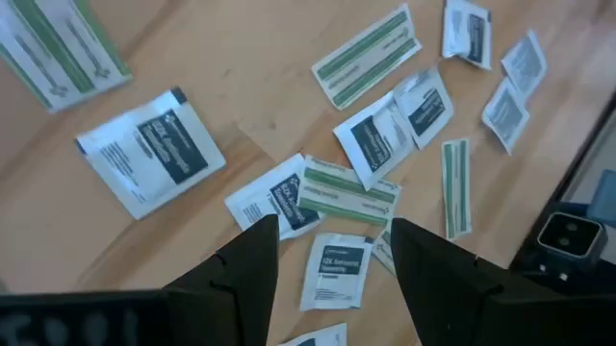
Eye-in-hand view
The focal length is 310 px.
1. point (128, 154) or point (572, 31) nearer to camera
Point (128, 154).
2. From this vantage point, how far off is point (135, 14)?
15.1 centimetres.
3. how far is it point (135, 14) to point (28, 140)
7.7 centimetres.
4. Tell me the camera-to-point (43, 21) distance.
13.6 centimetres.
